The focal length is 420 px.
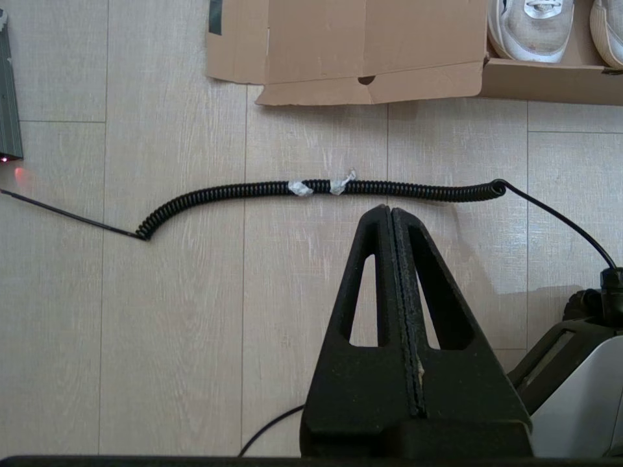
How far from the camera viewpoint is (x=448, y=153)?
598mm

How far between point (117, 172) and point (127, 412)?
35.2 centimetres

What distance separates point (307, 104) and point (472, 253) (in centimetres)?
31.6

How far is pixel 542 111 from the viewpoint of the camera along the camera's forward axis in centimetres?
58.6

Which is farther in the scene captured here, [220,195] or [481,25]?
[220,195]

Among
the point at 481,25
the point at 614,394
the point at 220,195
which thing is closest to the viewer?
the point at 614,394

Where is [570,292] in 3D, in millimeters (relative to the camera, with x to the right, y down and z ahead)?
(377, 85, 576)

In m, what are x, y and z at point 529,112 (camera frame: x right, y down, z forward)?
(0.319, -0.178, 0.587)

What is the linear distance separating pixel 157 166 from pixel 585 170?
2.054 feet

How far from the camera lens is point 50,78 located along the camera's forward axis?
0.652 m

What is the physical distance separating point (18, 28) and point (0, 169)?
208 mm

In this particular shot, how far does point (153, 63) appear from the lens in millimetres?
639

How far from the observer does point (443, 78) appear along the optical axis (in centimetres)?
49.9

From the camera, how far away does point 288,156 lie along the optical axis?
2.037 ft

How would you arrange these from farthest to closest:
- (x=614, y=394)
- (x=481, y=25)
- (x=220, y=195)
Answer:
(x=220, y=195) > (x=481, y=25) > (x=614, y=394)

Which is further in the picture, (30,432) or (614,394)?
(30,432)

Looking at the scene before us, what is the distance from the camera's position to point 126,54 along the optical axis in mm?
643

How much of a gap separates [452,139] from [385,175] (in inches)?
4.40

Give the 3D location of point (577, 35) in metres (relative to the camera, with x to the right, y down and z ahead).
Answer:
(0.388, -0.289, 0.576)

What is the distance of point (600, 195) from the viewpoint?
57.5 centimetres

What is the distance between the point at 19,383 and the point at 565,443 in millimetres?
723

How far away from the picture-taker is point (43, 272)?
2.142 ft
